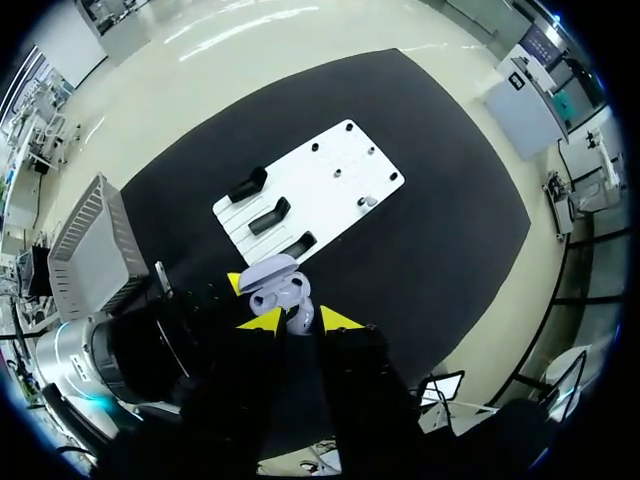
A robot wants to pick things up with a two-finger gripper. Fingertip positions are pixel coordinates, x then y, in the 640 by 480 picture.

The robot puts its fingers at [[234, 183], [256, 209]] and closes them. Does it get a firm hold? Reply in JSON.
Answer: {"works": true}

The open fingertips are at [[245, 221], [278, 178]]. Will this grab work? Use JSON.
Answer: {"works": false, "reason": "slips"}

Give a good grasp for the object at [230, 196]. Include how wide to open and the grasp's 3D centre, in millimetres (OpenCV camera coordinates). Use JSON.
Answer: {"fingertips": [[240, 178], [265, 202]], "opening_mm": 62, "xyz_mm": [-88, -69, 321]}

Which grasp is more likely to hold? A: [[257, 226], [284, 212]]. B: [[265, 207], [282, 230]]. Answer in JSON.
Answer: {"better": "B", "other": "too_narrow"}

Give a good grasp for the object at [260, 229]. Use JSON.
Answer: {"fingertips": [[264, 209], [279, 231]]}

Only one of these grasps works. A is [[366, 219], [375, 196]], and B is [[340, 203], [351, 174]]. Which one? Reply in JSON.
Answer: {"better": "A", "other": "misses"}

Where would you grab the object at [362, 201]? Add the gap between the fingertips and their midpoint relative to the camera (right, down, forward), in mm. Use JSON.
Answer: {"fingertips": [[353, 200], [376, 209]], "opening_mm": 40, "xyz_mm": [90, -46, 325]}

